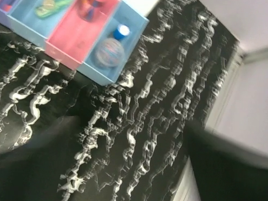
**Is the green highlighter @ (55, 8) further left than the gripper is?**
yes

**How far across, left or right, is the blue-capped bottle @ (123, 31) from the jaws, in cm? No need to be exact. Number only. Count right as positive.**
-1

